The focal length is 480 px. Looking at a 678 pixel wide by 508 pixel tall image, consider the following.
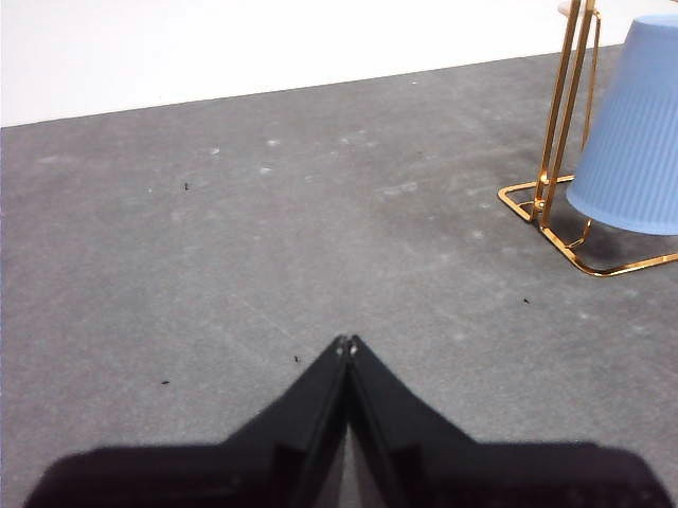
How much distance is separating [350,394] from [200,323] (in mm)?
217

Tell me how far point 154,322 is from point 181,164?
9.68 inches

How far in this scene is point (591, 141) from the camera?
0.291 meters

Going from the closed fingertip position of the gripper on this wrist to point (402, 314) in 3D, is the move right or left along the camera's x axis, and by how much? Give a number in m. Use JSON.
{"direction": "right", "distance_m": 0.035}

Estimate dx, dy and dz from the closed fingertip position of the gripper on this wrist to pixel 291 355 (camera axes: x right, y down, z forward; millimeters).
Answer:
(-32, 31, 146)

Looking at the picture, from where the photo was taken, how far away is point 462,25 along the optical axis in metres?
0.718

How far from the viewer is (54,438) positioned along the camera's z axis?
243 mm

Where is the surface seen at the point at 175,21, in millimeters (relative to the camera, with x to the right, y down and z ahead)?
(-221, -300, 622)

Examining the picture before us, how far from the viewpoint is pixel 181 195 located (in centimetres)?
44.9

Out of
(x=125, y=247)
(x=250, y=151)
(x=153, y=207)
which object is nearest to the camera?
(x=125, y=247)

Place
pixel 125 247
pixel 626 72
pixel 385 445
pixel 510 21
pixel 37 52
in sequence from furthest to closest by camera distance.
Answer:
pixel 510 21
pixel 37 52
pixel 125 247
pixel 626 72
pixel 385 445

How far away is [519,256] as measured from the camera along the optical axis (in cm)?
34.1

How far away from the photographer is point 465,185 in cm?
43.1

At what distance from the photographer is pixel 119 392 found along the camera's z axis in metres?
0.265

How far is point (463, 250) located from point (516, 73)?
1.454 feet

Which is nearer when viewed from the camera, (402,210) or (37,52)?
(402,210)

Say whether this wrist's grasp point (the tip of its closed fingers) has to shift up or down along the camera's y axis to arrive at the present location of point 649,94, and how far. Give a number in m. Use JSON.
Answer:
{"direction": "up", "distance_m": 0.111}

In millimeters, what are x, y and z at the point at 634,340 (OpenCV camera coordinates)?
(161, 48, 271)

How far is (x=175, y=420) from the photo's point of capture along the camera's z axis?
247 millimetres

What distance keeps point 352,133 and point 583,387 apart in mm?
380

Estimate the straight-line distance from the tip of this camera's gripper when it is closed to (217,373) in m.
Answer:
0.162

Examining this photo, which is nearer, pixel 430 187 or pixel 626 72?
pixel 626 72

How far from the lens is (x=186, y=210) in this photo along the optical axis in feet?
1.395

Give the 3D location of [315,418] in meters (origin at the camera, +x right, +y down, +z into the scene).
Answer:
(-0.006, 0.029, 0.086)

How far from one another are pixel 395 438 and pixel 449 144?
461 millimetres

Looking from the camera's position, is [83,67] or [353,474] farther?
[83,67]

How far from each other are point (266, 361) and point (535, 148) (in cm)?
35.2
